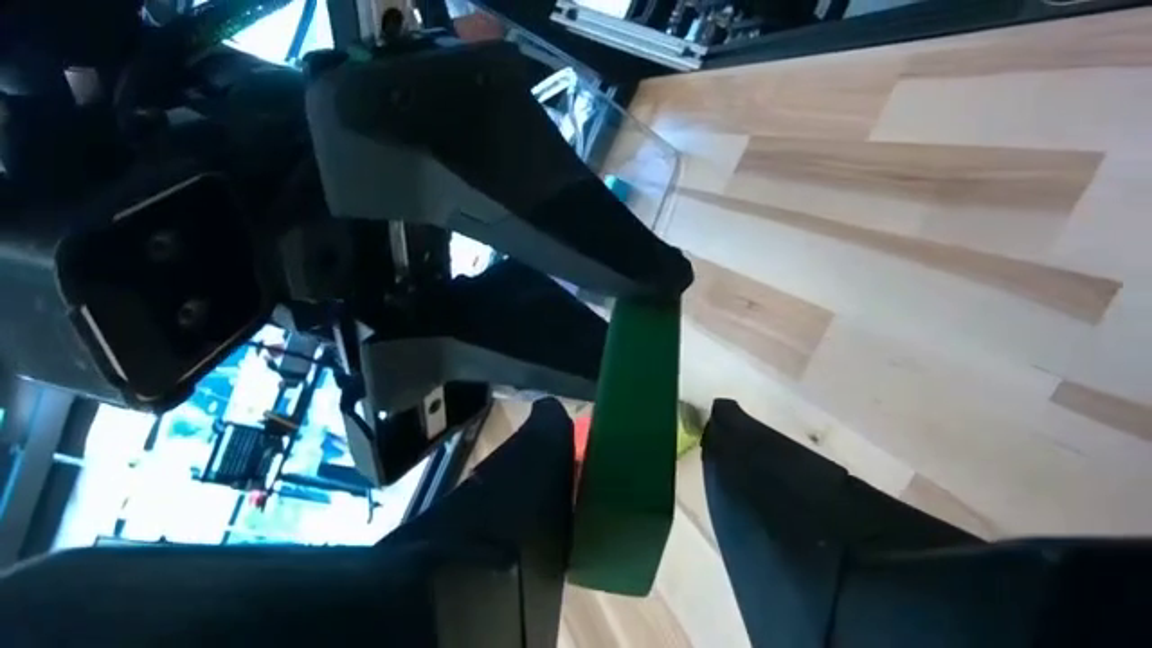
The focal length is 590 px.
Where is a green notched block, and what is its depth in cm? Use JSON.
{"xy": [625, 495], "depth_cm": 8.7}
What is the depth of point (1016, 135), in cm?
23.1
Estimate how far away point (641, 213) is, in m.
0.481
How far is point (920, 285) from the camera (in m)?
0.246
